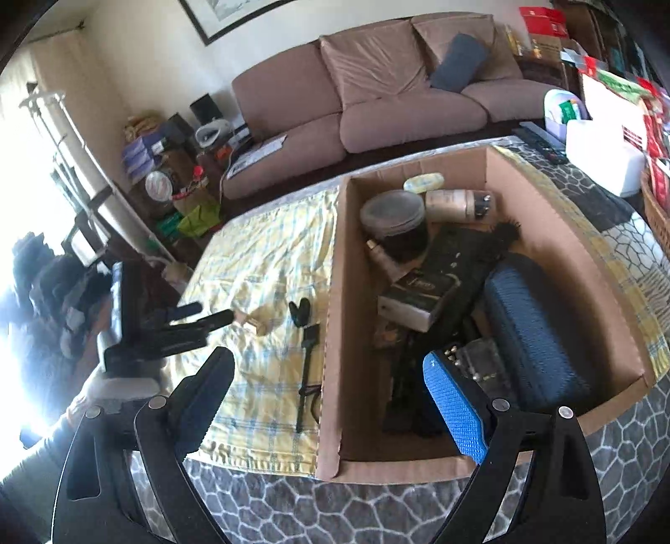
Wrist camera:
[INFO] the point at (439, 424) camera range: 17.1cm.
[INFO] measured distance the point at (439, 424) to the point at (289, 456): 14.3cm.
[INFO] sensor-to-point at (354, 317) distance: 20.8cm.
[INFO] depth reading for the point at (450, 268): 27.3cm.
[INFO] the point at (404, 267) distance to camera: 31.5cm.
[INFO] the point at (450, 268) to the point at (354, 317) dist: 14.3cm.
